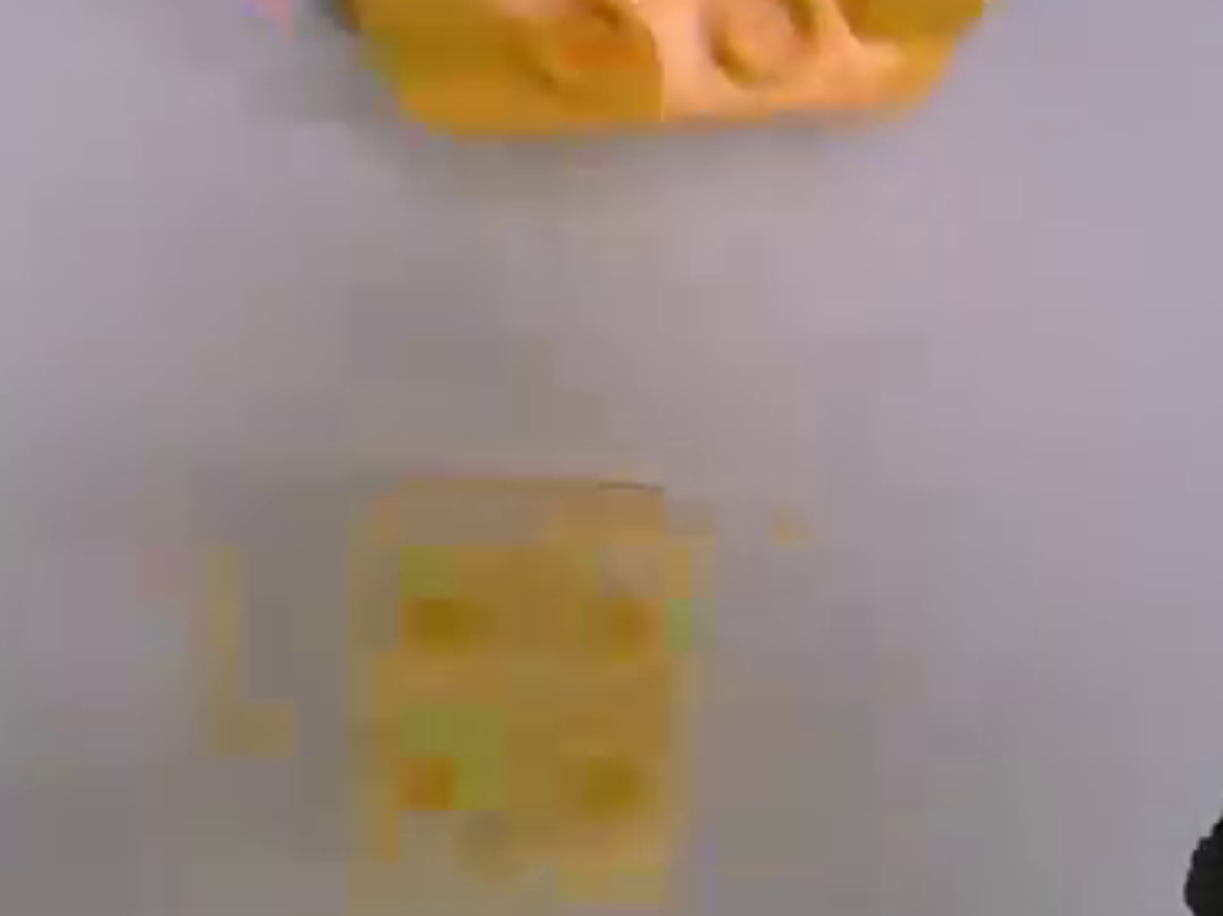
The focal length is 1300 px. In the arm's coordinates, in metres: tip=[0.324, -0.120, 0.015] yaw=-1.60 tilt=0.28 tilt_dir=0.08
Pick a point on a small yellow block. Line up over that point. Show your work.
Small yellow block: pixel (523, 702)
Where the gripper would land: (549, 705)
Offset right in the image ~ -0.003 m
Offset up in the image ~ 0.000 m
Image right, in the arm's axes = (cos(yaw), sin(yaw)) = (cos(-1.60), sin(-1.60)) = (-0.029, -1.000)
Image up, in the arm's axes = (-sin(yaw), cos(yaw)) = (1.000, -0.029)
Move = offset right * image right + offset up * image up = -0.003 * (-0.029, -1.000) + 0.000 * (1.000, -0.029) = (0.000, 0.003) m
New position = tip + move = (0.324, -0.120) + (0.000, 0.003) = (0.324, -0.117) m
Length of the move = sqrt(0.000**2 + 0.003**2) = 0.003 m
Lined up already (within 0.02 m)? 0.003 < 0.02, so yes
